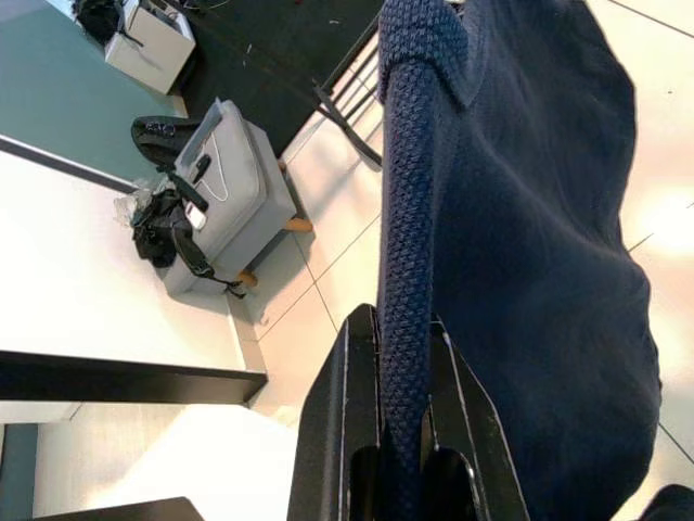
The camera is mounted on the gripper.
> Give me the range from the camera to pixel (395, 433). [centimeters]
About 6.9 cm.
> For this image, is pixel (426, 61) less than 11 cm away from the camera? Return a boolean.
True
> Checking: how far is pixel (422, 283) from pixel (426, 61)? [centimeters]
That's roughly 3.7 cm.
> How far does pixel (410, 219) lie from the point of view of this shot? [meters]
The camera is 0.070 m from pixel (410, 219).
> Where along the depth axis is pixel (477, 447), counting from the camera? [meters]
Maybe 0.064 m.
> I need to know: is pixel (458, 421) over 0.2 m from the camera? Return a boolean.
False
